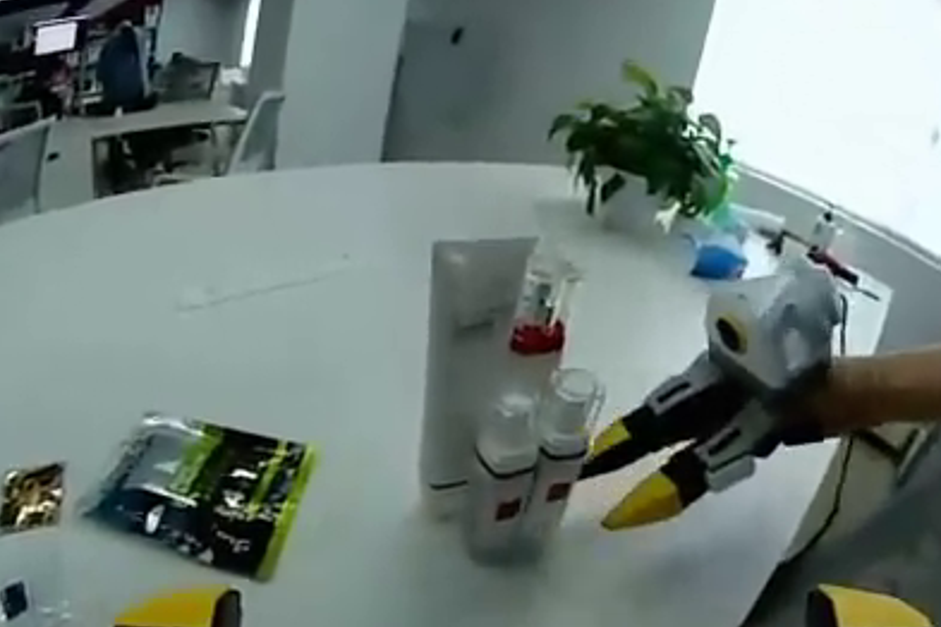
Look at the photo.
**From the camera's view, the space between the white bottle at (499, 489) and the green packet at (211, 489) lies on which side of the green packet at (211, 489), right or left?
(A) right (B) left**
A

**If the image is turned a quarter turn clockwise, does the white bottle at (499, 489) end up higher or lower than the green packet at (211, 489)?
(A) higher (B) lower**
B

